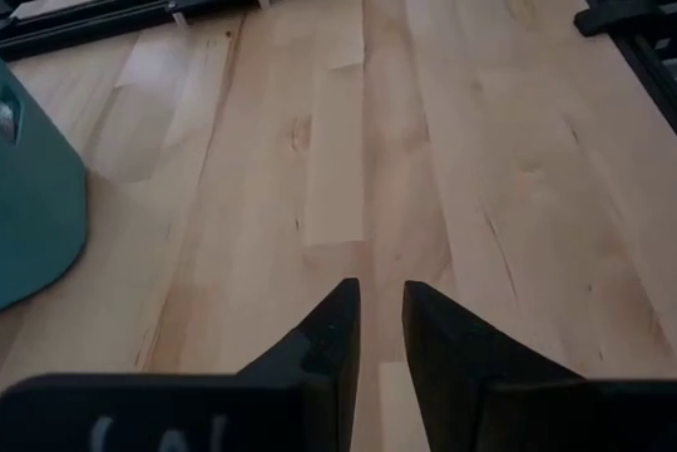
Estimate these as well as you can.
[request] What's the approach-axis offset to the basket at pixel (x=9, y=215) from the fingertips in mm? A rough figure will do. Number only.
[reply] 140
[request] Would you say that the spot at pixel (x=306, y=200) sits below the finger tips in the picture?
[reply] nope
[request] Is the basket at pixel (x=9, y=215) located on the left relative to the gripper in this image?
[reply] yep
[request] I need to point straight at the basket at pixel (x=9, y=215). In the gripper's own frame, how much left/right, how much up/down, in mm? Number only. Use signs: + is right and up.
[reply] -222, -22
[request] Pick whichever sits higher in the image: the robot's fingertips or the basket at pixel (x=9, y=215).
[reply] the basket at pixel (x=9, y=215)
